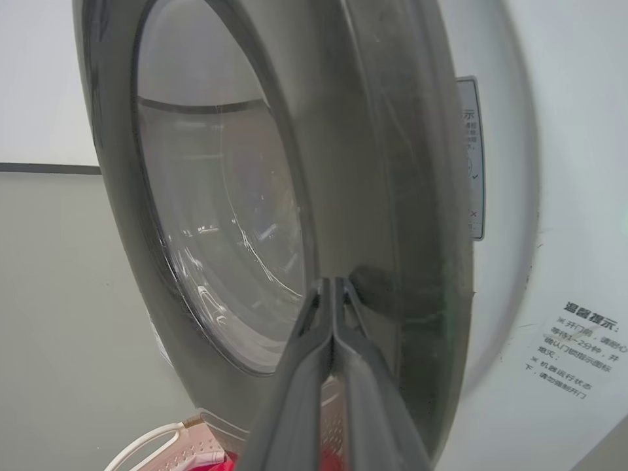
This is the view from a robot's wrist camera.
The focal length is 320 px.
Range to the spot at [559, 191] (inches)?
It's 6.2 in away.
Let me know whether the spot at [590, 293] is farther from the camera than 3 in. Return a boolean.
True
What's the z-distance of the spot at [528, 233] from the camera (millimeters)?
172 mm or so.
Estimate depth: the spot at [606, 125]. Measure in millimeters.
Roughly 137 mm.
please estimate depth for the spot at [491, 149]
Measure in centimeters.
Around 17.4 cm.
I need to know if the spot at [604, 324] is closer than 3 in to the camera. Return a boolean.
False
